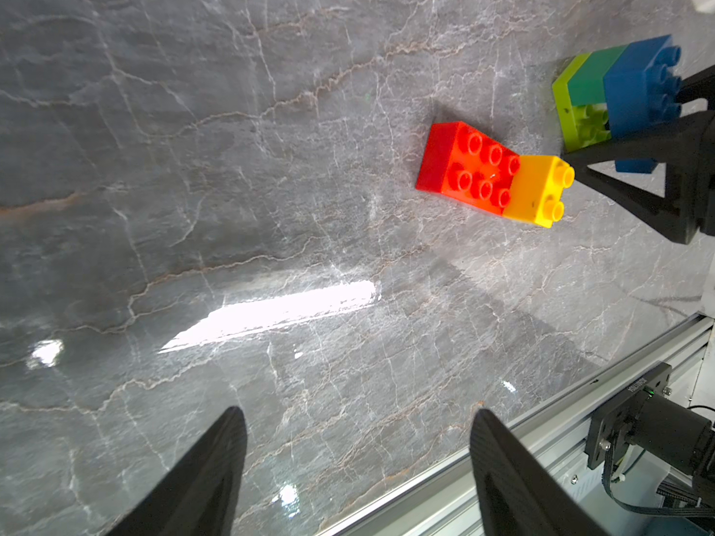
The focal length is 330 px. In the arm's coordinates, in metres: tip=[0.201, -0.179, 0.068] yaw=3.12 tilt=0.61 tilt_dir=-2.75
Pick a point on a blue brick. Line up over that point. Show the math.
Blue brick: pixel (641, 82)
Where the gripper would land: (281, 337)
Error right in the image ≈ 0.194 m
Error up in the image ≈ 0.110 m
Image right, in the arm's axes = (cos(yaw), sin(yaw)) = (cos(3.12), sin(3.12)) = (-1.000, 0.022)
Image up, in the arm's axes = (-sin(yaw), cos(yaw)) = (-0.022, -1.000)
Move = error right * image right + error up * image up = 0.194 * (-1.000, 0.022) + 0.110 * (-0.022, -1.000) = (-0.196, -0.106) m
New position = tip + move = (0.201, -0.179) + (-0.196, -0.106) = (0.005, -0.285) m
Distance to move = sqrt((-0.196)^2 + (-0.106)^2) = 0.223 m
Already lined up (within 0.02 m)? 0.223 >= 0.02, so no
